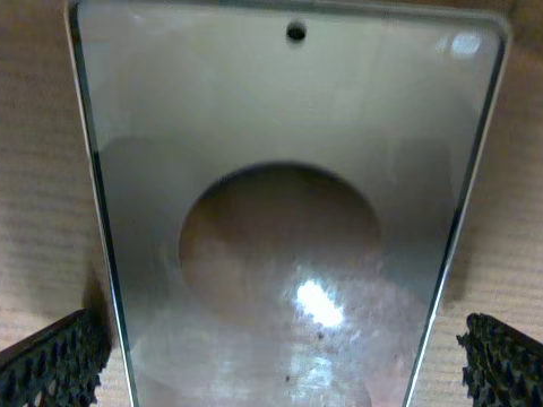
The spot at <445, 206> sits 85 millimetres from the camera.
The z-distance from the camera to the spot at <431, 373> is 112 millimetres.
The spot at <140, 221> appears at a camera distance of 85 millimetres.
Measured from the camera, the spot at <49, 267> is 93 millimetres away.
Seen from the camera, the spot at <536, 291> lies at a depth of 100 millimetres.
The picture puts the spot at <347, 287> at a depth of 93 millimetres.
